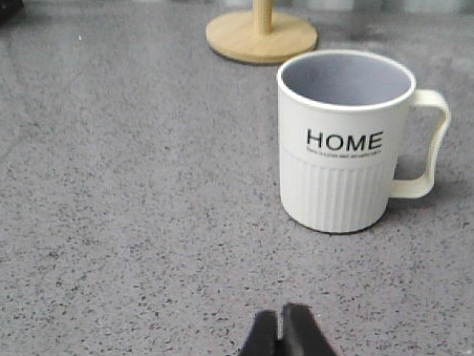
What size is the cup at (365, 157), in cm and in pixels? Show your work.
Physical span ≈ 11.5 cm
Edges: (362, 52), (367, 226)
Span in pixels = √((367 - 362)² + (226 - 52)²) = 174 px
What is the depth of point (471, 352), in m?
0.274
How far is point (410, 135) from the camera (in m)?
0.443
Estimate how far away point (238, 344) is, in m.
0.274
